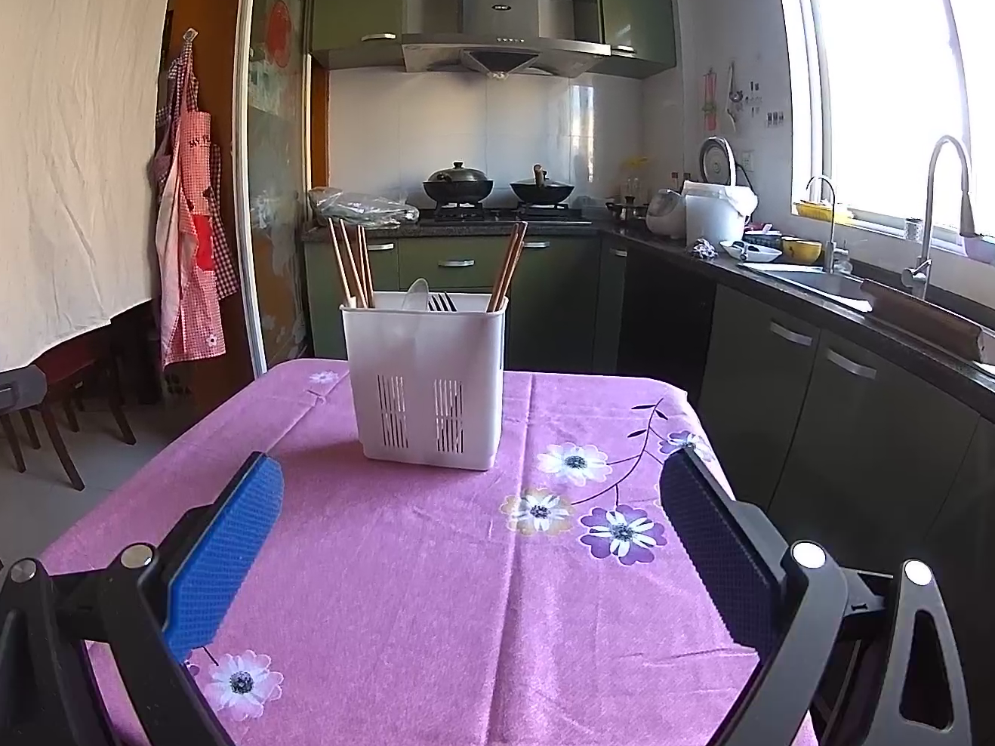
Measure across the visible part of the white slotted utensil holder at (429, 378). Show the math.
Real size ≈ 14.1 cm
Opposite edges: (349, 372), (503, 377)
Apparent size = √((503 − 349)² + (377 − 372)²) = 154 px
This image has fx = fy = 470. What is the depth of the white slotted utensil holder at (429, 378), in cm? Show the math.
Distance from the camera = focal length × real size ÷ apparent size = 470 × 14.1 ÷ 154 = 43.0 cm
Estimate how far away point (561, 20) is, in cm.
209.0
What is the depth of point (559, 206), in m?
2.17
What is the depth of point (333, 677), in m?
0.21
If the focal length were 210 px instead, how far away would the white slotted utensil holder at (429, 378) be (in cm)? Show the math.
Distance from the camera = focal length × real size ÷ apparent size = 210 × 14.1 ÷ 154 = 19.2 cm
